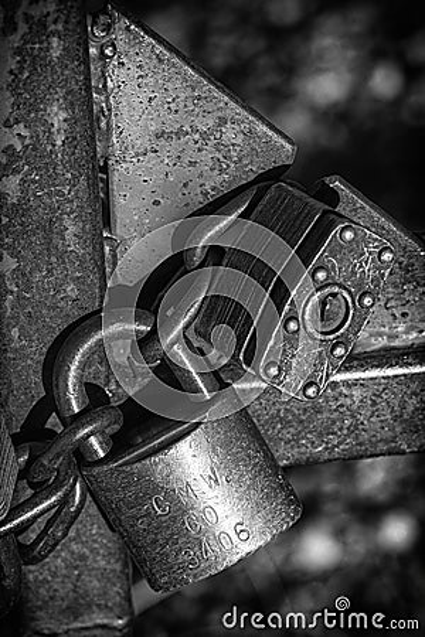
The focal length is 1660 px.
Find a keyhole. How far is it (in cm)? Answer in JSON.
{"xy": [329, 312], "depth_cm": 45.3}
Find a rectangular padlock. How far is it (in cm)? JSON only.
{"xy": [293, 290], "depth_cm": 44.6}
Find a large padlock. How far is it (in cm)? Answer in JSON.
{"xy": [186, 489], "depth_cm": 46.2}
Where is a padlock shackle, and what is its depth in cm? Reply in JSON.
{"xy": [78, 365], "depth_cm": 46.7}
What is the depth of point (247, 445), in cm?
47.0
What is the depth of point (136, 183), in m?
0.471
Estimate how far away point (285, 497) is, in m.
0.475
